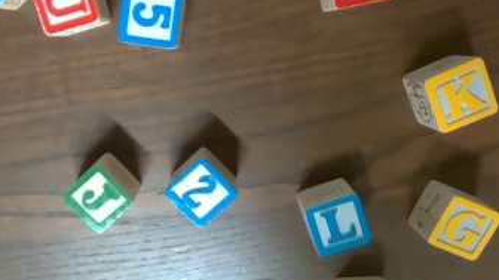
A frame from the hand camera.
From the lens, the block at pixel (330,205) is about 26.1 centimetres away.
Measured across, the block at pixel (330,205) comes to 3.1 centimetres.
